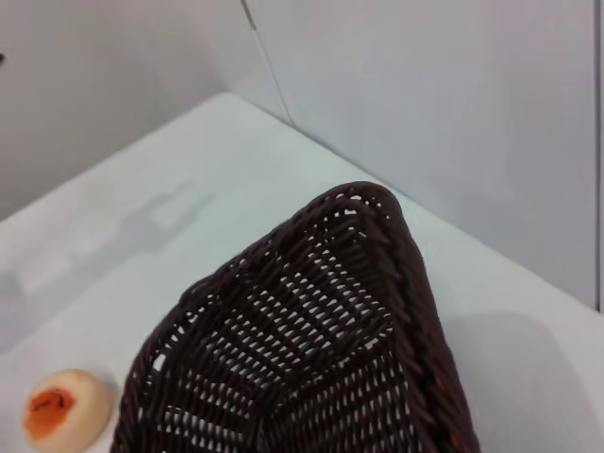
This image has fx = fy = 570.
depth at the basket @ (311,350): 383 mm
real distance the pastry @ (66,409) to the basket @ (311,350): 178 mm
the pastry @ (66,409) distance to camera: 403 mm
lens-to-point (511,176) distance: 363 mm
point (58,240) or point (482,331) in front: point (482,331)
